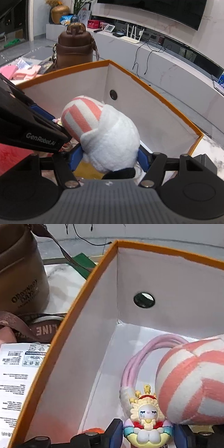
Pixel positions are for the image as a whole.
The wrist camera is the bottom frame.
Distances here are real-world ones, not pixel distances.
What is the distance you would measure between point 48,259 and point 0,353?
3.247ft

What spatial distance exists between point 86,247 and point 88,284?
1081mm

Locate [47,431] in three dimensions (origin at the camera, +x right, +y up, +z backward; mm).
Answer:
(-42, -58, -131)

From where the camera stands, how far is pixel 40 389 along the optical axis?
118mm

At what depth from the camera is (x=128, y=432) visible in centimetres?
14.1

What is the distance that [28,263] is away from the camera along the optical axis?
243 millimetres

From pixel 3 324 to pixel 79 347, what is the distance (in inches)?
4.31

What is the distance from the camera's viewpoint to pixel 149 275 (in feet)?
0.706

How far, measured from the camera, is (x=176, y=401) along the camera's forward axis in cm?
11.6

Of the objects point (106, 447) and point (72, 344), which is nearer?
point (106, 447)

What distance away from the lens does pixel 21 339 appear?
0.862 ft

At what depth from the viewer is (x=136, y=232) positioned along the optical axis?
115.9cm

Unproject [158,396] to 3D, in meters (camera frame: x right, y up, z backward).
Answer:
(0.027, -0.035, -0.128)

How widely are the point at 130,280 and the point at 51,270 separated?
7.52 inches

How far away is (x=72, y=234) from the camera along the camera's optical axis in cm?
117.9

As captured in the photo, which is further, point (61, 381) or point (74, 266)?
point (74, 266)

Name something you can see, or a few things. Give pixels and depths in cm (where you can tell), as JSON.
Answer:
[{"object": "brown bottle", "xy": [1, 262], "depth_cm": 21.4}, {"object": "orange-rimmed box", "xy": [75, 311], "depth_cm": 14.8}, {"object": "pink cable coil", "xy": [139, 361]}, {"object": "small cartoon figurine", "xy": [147, 426], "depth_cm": 14.1}]

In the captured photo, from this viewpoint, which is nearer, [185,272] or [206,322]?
[185,272]
